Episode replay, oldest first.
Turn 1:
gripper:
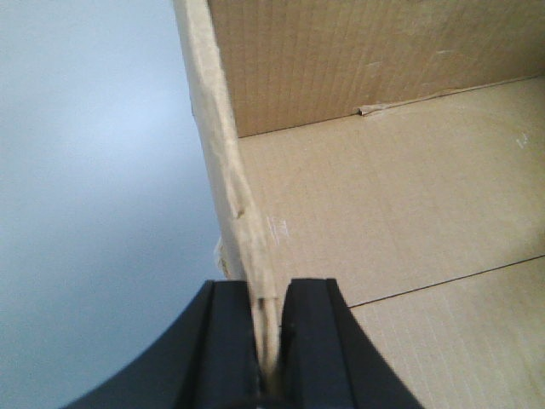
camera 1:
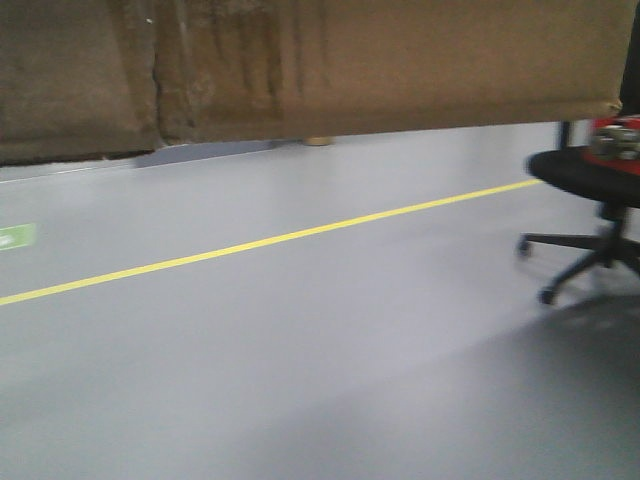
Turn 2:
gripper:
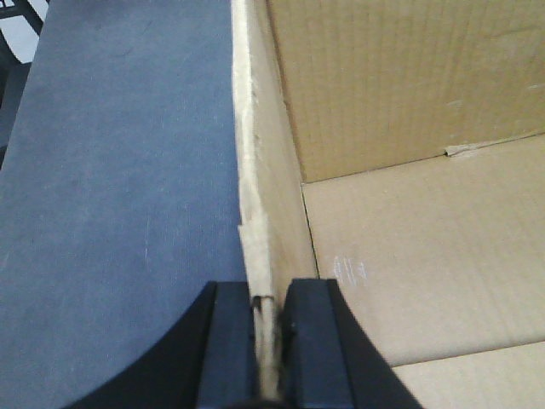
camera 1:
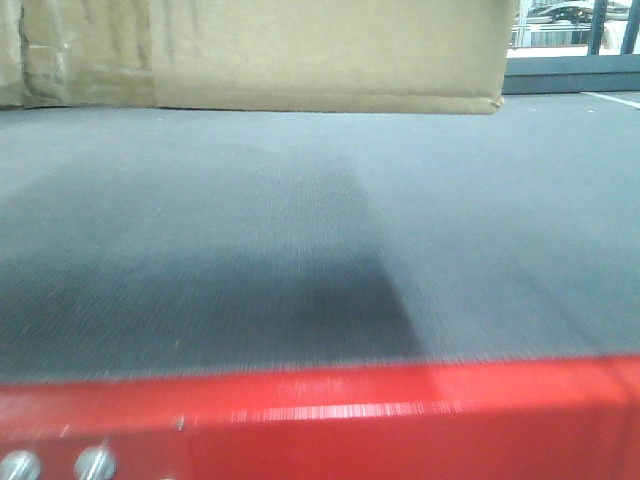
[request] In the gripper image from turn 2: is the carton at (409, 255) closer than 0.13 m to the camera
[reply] no
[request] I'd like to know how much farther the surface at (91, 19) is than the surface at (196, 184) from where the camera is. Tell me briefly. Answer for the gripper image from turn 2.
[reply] Approximately 0.268 m.
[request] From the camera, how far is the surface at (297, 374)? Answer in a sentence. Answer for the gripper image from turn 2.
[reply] Its depth is about 0.073 m.
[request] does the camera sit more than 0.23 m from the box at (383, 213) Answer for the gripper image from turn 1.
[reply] yes
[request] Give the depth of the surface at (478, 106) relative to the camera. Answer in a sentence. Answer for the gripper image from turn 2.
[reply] The camera is 0.293 m from the surface at (478, 106).
